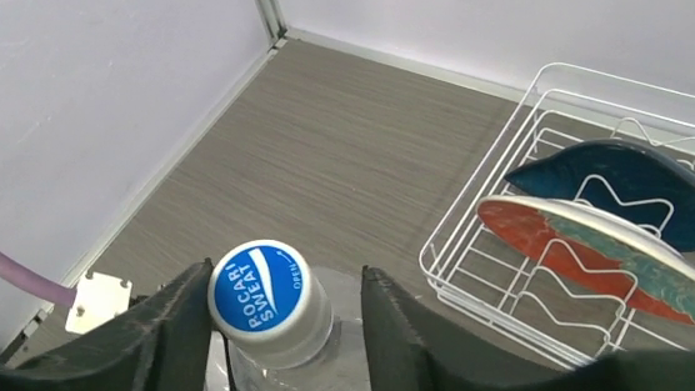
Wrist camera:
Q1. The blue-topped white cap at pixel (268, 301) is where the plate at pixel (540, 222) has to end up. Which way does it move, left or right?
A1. left

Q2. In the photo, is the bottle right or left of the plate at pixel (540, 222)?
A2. left

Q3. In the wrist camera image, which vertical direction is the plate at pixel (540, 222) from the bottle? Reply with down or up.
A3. up

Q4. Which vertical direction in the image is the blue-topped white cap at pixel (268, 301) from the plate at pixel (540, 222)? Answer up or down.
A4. down

